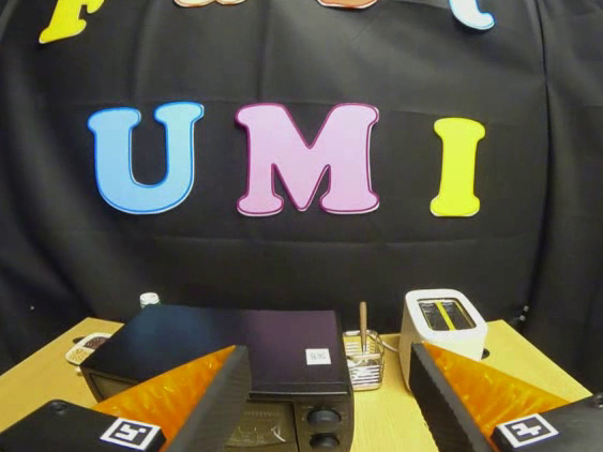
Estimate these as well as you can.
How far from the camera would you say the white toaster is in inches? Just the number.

21.0

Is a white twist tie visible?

no

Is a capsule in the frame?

no

